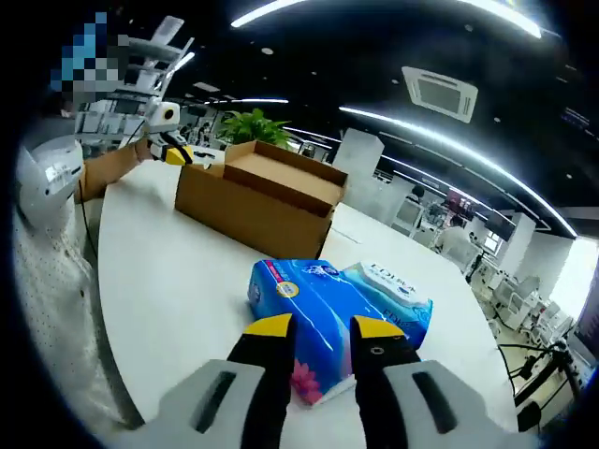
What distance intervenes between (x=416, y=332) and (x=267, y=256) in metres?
0.24

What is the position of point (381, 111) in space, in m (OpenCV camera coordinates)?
(1.359, -2.409, 3.400)

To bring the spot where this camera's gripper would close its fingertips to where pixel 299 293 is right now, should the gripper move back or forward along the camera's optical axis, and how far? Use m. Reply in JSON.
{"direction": "forward", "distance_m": 0.025}

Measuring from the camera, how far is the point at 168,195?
1.143 ft

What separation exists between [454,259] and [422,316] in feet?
8.16

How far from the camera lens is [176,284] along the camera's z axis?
162 millimetres

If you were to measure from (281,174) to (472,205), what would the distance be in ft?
10.74

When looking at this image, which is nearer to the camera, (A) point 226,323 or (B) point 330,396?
(B) point 330,396

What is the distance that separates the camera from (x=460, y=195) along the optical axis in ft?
8.53

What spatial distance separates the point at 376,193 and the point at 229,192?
117.4 centimetres

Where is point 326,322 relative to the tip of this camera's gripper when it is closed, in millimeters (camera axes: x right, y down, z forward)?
(-4, 12, 1)

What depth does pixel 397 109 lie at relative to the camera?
9.899 ft

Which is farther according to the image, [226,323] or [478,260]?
[478,260]

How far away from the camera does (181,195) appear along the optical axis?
30.2 centimetres

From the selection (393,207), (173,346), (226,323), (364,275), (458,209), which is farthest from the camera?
(458,209)

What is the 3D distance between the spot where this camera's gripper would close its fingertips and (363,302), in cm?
5.2

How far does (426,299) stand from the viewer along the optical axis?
0.739 feet

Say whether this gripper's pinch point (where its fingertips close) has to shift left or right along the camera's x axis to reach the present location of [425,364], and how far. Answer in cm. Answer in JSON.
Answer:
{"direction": "right", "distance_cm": 3.1}

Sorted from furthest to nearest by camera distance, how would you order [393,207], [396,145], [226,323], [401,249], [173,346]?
[396,145] > [393,207] > [401,249] > [226,323] > [173,346]

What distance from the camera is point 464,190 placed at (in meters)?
4.45

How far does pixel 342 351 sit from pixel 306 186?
0.40 meters

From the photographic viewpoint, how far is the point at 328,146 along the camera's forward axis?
4.99 meters

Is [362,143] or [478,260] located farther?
[362,143]

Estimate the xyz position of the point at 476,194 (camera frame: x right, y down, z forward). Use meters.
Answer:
(4.725, -1.000, 4.282)

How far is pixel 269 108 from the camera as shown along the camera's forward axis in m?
4.77

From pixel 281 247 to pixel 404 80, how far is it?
306.1cm

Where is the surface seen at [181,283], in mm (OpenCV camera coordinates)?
(-142, 59, 167)
